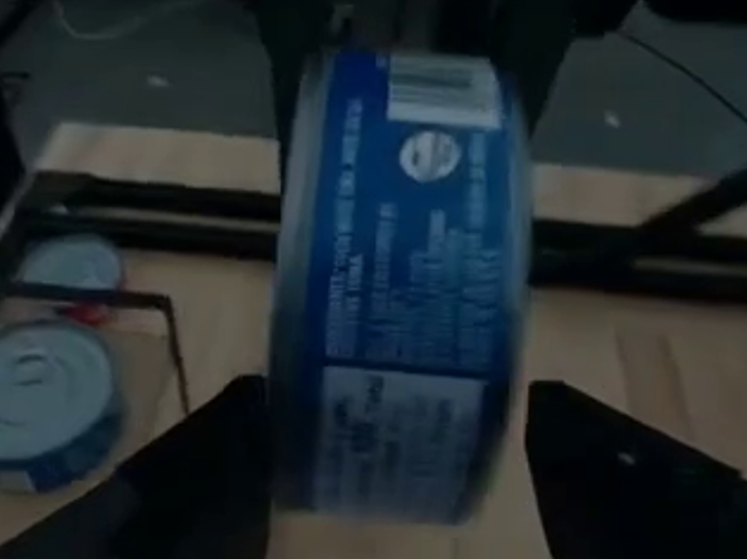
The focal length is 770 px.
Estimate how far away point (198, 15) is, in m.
2.933
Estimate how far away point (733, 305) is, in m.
0.686
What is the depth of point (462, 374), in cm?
10.3
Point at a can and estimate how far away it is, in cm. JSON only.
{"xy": [34, 410], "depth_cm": 36.8}
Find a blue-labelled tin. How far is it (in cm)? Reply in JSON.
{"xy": [410, 205], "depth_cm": 10.5}
